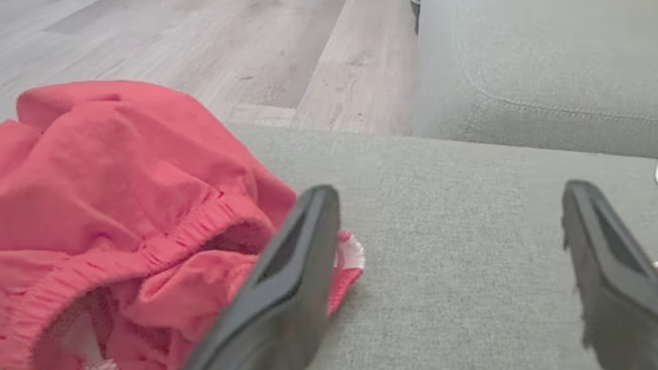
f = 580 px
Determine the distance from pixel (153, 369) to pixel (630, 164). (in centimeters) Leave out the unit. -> 36.5
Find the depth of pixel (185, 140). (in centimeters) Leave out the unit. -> 27.1
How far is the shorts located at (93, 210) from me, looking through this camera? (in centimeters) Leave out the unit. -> 24.5
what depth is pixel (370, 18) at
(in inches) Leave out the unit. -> 77.9
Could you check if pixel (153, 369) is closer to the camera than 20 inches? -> Yes.
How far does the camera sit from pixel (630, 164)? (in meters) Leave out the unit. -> 0.425
